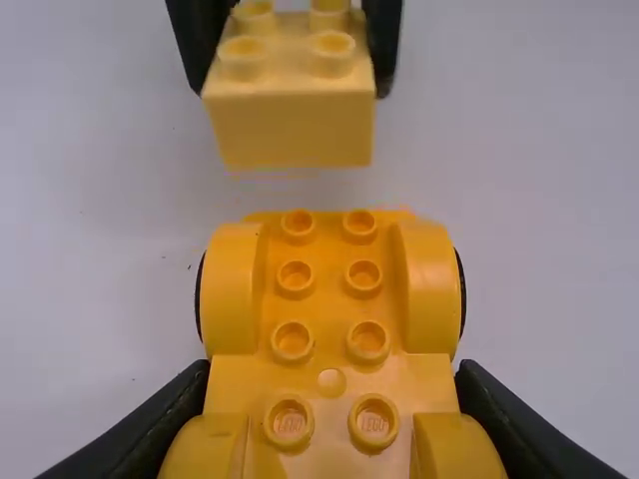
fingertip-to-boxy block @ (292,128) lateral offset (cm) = 0.7 left
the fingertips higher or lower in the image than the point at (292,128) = lower
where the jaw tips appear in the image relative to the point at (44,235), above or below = below
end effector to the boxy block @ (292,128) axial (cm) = 0.7
